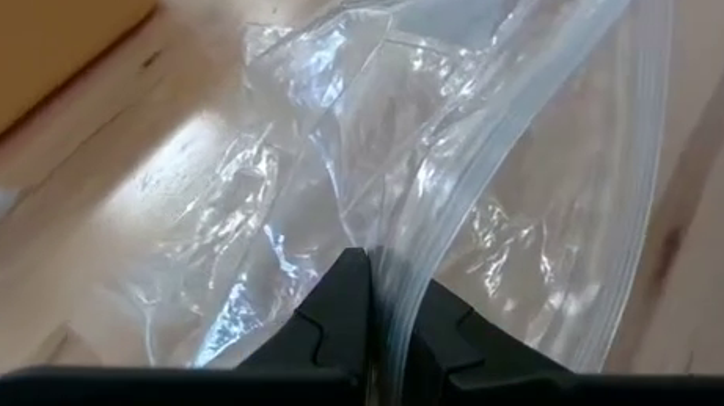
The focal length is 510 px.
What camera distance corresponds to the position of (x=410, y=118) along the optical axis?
215 millimetres

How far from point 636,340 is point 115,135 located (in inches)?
9.81

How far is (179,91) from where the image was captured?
27.5cm

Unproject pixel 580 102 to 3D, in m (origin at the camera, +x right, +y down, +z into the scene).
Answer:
(0.083, -0.039, 0.202)

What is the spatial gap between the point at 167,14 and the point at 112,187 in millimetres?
168

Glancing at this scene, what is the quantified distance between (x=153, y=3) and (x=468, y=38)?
0.765 ft

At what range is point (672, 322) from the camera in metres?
0.14

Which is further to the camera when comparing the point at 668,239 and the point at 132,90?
the point at 132,90

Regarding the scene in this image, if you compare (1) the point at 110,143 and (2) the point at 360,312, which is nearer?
(2) the point at 360,312

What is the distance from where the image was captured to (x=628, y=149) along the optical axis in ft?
0.60

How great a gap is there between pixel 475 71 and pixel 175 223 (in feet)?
0.48

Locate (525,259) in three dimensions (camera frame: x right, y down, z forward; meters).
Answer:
(0.051, 0.017, 0.165)

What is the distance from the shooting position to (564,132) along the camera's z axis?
7.64 inches

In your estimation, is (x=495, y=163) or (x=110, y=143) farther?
(x=110, y=143)

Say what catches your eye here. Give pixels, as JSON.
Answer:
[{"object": "clear plastic bag", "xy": [437, 195]}]

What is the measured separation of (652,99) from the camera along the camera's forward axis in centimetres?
19.4

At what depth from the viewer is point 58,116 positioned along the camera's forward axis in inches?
11.43

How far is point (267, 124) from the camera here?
9.34 inches
